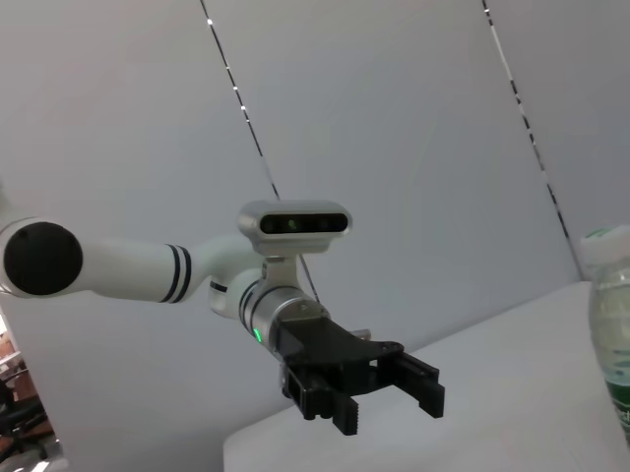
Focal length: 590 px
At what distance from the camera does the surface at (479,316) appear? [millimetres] It's about 937 millimetres away.
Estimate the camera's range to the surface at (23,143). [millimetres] The surface at (23,143) sits about 826 millimetres away.
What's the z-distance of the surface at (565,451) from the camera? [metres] The camera is 0.500 metres from the surface at (565,451).
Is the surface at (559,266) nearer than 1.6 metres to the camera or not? yes
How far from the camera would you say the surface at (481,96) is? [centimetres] I'd say 93.7 centimetres.
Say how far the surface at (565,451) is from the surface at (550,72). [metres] Best guess: 0.554 metres.
